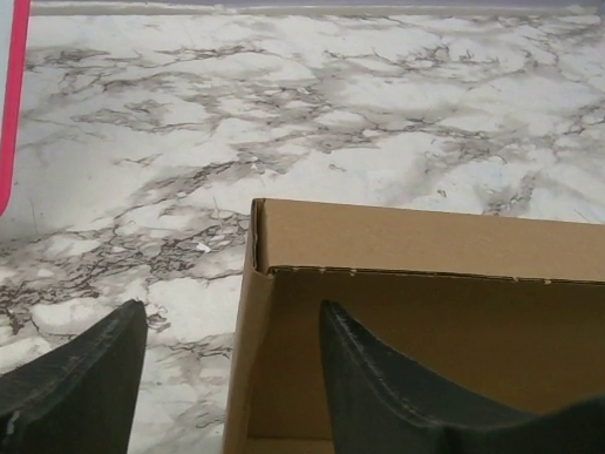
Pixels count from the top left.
depth from camera for the spot at (8,121)
Use m. roughly 0.232m
depth from camera for the spot at (289,442)
Use m. roughly 0.226m
depth from camera for the spot at (572,324)
Use m. roughly 0.173m
depth from camera for the spot at (284,90)
Use m. roughly 0.440m
